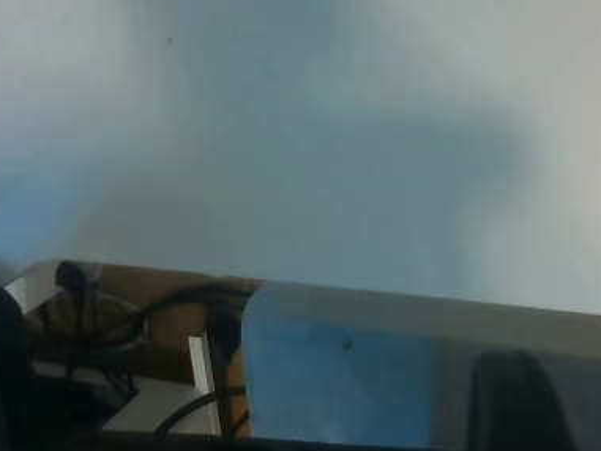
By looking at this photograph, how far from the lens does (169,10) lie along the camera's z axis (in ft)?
1.33

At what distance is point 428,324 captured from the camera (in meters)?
0.38

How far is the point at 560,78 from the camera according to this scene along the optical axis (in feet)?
1.06

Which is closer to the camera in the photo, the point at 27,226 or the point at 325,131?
the point at 325,131

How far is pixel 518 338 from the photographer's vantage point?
1.196 feet

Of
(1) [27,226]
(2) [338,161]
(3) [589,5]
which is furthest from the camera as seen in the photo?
(1) [27,226]

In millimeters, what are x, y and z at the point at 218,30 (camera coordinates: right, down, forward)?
(-41, -97, 395)

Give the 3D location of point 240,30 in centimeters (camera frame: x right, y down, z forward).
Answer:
(-2.9, -9.5, 38.9)

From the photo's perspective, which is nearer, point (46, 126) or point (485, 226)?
point (485, 226)

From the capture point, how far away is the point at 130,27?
0.42 m

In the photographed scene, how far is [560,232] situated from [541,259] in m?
0.01

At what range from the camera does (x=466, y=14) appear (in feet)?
1.09

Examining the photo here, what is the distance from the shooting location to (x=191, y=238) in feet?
1.46

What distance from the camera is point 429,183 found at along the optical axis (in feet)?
1.20

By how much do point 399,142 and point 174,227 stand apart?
14.8cm

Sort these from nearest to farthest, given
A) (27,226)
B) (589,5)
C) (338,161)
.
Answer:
(589,5) → (338,161) → (27,226)

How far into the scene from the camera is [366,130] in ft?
1.22

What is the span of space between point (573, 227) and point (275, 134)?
147 mm

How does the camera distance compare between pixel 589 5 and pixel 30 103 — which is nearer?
pixel 589 5

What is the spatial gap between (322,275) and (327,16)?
5.09 inches

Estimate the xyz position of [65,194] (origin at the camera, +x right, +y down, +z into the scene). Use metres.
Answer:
(-0.140, -0.019, 0.484)

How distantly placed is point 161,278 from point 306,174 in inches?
4.85

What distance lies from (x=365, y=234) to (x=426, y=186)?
0.137 feet
